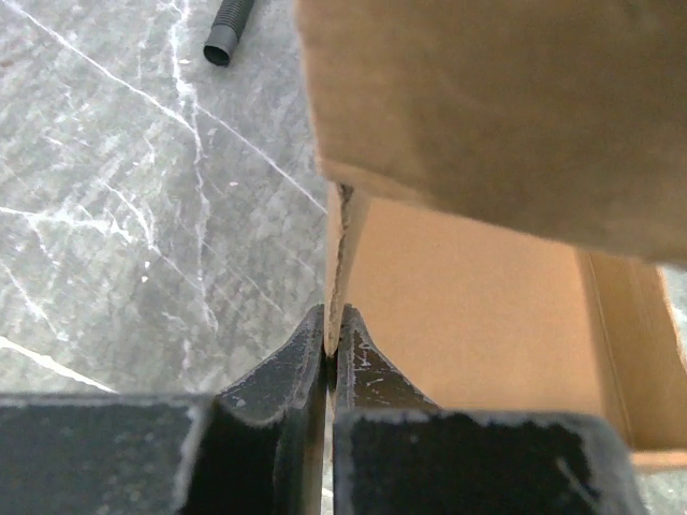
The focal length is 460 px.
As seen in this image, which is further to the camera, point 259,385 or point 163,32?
point 163,32

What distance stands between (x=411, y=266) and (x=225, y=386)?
139 millimetres

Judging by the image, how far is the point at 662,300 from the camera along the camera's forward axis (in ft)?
0.84

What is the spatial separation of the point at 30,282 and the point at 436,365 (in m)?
0.26

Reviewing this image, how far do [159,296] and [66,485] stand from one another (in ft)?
0.95

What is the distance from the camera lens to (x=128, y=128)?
0.36 metres

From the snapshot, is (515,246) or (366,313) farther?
(515,246)

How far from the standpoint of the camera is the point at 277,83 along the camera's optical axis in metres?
0.40

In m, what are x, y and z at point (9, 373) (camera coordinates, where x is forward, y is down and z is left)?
(0.273, 0.068, 0.195)

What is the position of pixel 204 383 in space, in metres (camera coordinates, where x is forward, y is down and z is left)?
(0.278, 0.075, 0.083)

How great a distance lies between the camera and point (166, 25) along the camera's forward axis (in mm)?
425

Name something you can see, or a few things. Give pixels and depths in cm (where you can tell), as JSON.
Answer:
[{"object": "tray floor", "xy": [482, 322], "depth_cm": 29.0}, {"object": "wall", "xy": [337, 258]}]

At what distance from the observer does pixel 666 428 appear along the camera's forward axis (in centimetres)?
24.1

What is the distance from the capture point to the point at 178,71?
1.307 ft

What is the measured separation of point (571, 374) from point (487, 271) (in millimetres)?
81

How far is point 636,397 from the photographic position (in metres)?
0.26

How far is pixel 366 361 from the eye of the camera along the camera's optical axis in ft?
0.32

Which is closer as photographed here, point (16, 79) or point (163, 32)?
point (16, 79)
